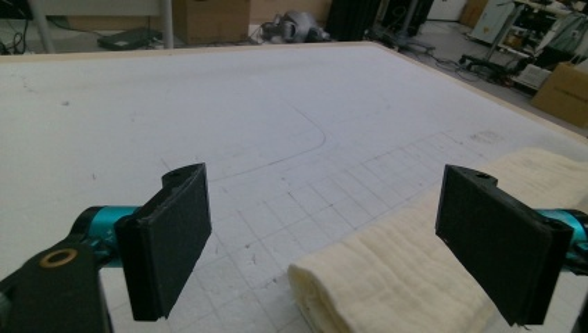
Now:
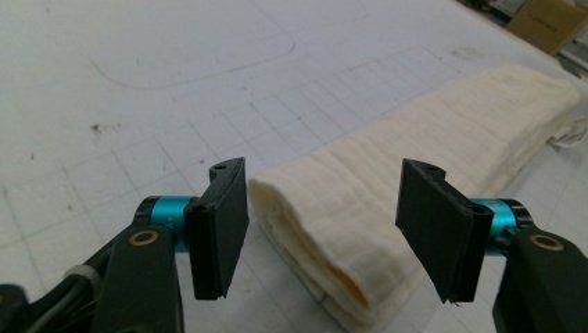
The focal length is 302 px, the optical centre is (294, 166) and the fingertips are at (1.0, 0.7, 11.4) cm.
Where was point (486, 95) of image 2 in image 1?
[507, 180]
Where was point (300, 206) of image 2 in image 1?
[334, 290]
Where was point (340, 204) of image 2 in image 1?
[370, 289]
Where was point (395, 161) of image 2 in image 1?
[422, 247]
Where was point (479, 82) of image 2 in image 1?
[499, 168]
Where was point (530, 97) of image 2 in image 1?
[553, 181]
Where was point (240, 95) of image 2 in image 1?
[279, 184]
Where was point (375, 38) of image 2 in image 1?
[397, 127]
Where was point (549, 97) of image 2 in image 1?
[574, 180]
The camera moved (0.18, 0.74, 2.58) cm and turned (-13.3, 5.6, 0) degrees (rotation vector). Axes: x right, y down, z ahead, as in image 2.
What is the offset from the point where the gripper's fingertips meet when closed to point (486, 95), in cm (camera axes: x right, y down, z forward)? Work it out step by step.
Match in image 1: (507, 180)
Lens distortion: small
Without the rotation = (507, 180) rotated by (13.3, -5.6, 0) degrees = (468, 110)
Parallax in x = 468 - 486 = -18 px
Pixels from centre = 468 - 294 = 174 px
Depth = (focal length * move right - pixels from centre * move ahead) / parallax = (302 * 0.18 - 174 * 2.58) / (-18) = (54.36 - 448.92) / (-18) = -394.56 / (-18) = 21.9 cm
Right of the camera = (x - centre x) * depth / focal length = (486 - 294) * 21.9 / 302 = 13.9 cm
Down from the camera = (y - centre y) * depth / focal length = (95 - 166) * 21.9 / 302 = -5.1 cm
From the fingertips = (right, down, depth) - fingertips = (13.9, -5.1, 21.9) - (1.0, 0.7, 11.4) = (12.9, -5.8, 10.5) cm
Between the fingers? no
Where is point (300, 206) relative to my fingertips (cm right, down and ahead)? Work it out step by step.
Match in image 1: (334, 290)
Lens distortion: small
Without the rotation = (334, 290) rotated by (13.3, -5.6, 0) degrees = (303, 213)
Parallax in y = 213 - 206 = 7 px, too small to triangulate
Depth by eye ≈ 11.9 cm
Right of the camera = (x - centre x) * depth / focal length = (300 - 294) * 11.9 / 302 = 0.2 cm
Down from the camera = (y - centre y) * depth / focal length = (206 - 166) * 11.9 / 302 = 1.6 cm
From the fingertips = (right, down, depth) - fingertips = (0.2, 1.6, 11.9) - (1.0, 0.7, 11.4) = (-0.8, 0.9, 0.5) cm
Between the fingers? yes
